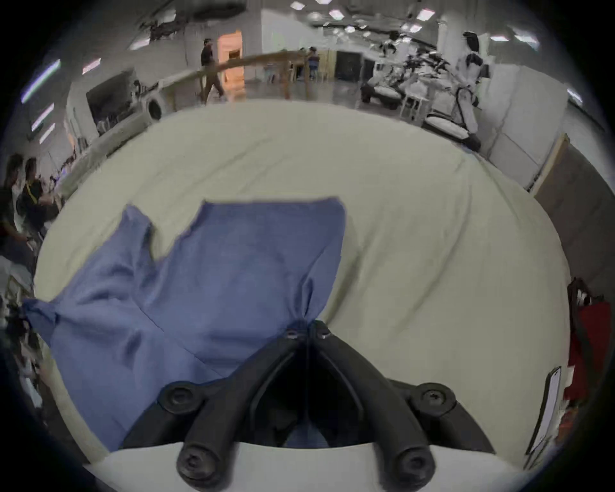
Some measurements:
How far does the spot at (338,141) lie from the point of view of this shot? ~0.318 m
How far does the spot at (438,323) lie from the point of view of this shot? ~0.127 m
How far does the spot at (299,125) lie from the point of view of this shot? ~0.373 m
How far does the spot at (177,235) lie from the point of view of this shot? ~0.161 m
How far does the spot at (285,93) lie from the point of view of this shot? ~1.144 m
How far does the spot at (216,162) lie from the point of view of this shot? ~0.272 m
